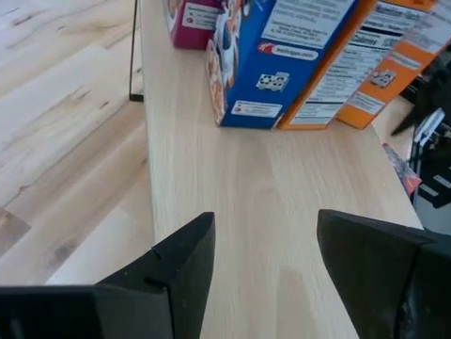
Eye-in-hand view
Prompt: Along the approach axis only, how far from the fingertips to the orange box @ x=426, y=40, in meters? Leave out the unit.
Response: 0.110

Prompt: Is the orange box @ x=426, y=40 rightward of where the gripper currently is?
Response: yes

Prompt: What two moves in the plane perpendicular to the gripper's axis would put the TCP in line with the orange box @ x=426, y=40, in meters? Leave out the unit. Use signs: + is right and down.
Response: 0.108, -0.068

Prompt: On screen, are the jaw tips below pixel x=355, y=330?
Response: no

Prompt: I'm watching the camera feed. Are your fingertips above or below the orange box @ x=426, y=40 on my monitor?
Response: below

